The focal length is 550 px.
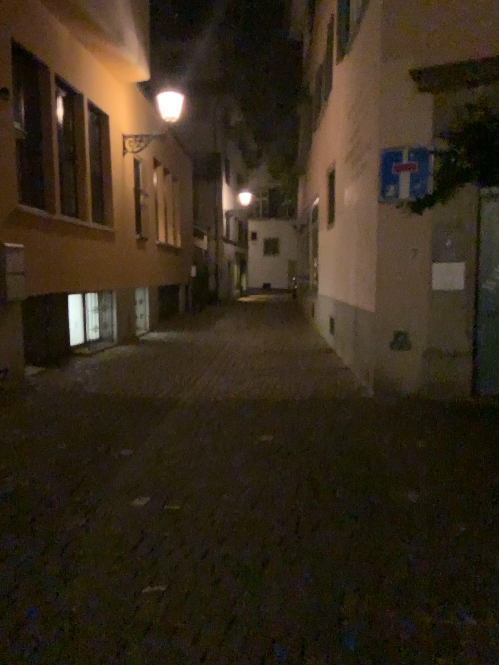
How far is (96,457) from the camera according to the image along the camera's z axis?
13.5 ft

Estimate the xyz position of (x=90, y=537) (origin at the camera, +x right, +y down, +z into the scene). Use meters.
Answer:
(-0.85, 1.15, 2.94)

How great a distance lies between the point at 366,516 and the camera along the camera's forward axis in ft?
10.2

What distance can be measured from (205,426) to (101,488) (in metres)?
1.46

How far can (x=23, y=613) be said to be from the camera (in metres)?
2.32

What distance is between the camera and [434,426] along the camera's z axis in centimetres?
464

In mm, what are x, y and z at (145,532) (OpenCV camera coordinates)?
(-565, 1140, 2998)

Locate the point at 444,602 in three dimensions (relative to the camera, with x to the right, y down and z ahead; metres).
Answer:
(0.85, 1.20, 2.36)

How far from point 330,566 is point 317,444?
5.61ft

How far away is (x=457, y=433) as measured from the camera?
4418mm

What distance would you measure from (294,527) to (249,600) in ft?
2.23

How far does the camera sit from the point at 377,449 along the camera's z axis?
4168mm

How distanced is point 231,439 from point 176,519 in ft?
4.66

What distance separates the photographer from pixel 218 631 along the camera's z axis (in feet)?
7.21

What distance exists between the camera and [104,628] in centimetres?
222

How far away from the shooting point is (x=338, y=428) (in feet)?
15.4
